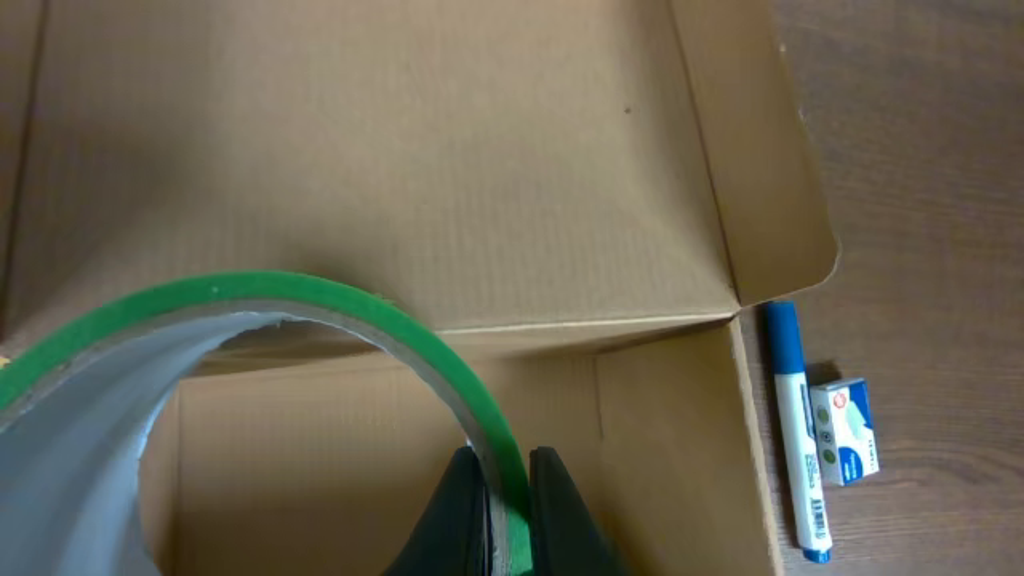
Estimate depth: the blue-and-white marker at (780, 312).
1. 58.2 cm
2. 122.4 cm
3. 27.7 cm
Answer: 3.
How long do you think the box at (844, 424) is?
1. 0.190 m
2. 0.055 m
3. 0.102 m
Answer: 2.
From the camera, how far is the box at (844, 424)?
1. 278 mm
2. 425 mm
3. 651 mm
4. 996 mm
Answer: 1.
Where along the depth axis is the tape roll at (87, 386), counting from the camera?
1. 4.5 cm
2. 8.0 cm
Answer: 2.
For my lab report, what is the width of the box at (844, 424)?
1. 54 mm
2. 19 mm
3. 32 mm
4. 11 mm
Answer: 3.
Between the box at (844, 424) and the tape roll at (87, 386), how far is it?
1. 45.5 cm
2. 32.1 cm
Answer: 2.
